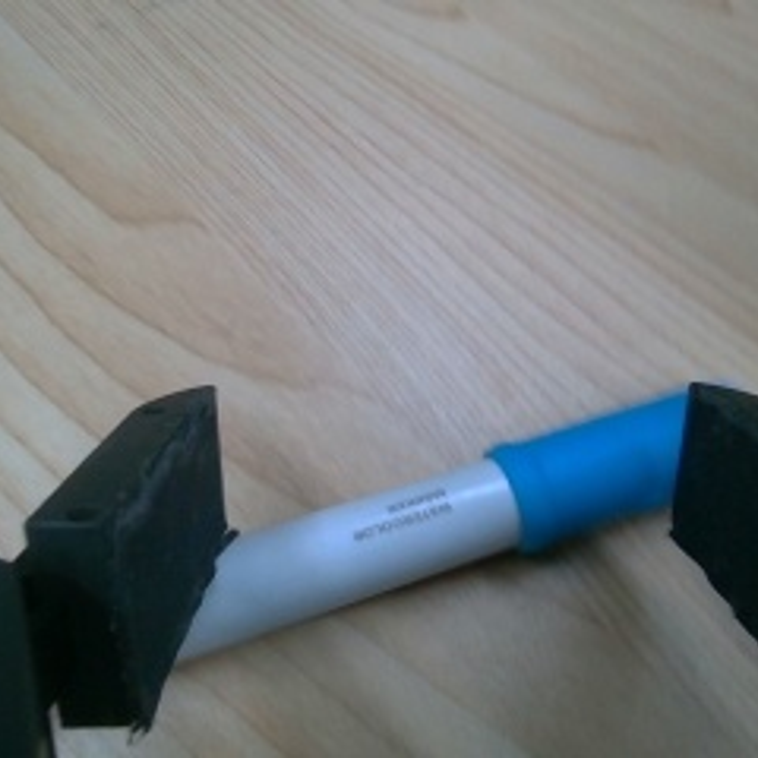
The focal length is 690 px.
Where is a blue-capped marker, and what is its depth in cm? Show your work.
Pixel: (579, 478)
Endpoints: (419, 484), (446, 568)
Apparent size = √((446 − 419)² + (568 − 484)²) = 88 px
Physical size ≈ 1.3 cm
Depth = focal length × physical size / apparent size = 690 × 1.3 / 88 = 10.2 cm
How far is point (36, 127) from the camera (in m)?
0.16
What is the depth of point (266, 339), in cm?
13.2
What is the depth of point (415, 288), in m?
0.14
